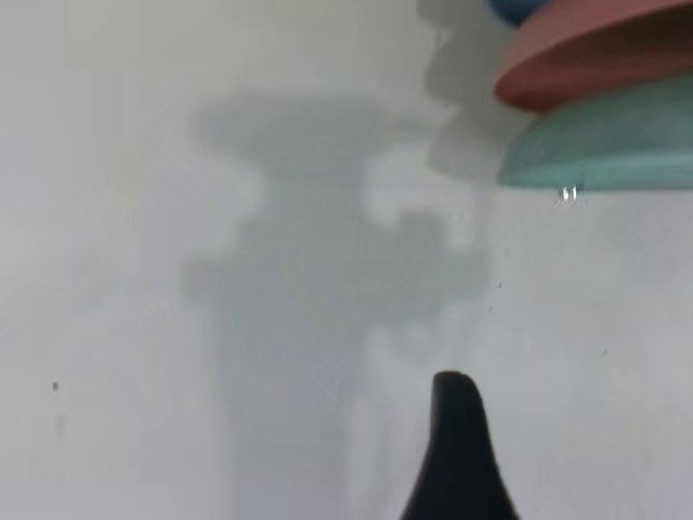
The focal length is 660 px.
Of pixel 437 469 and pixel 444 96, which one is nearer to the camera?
pixel 437 469

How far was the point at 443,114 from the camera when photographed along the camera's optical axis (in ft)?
1.050

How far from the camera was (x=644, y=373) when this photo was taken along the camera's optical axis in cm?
33.9

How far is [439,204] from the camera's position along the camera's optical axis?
32.4cm

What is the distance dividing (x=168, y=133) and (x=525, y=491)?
247 millimetres

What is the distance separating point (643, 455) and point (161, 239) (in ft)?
0.865

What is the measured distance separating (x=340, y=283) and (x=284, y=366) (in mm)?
49

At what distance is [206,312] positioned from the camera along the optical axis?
0.320m

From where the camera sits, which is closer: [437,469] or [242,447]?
[437,469]

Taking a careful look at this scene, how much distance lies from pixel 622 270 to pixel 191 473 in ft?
0.771

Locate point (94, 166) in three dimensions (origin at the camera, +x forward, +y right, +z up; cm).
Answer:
(31.1, -12.0, 4.7)

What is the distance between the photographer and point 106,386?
1.047 feet

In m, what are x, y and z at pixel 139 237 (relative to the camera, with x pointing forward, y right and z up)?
(0.315, -0.102, 0.014)

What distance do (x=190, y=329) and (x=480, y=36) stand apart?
19.7 cm

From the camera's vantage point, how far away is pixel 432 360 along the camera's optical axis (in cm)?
32.9

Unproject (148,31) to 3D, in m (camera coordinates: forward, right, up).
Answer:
(0.307, -0.094, 0.108)

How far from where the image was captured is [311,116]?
1.037 feet

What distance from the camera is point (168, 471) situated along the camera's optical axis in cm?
32.3

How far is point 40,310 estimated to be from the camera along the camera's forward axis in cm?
31.4

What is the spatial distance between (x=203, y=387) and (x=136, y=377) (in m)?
0.031
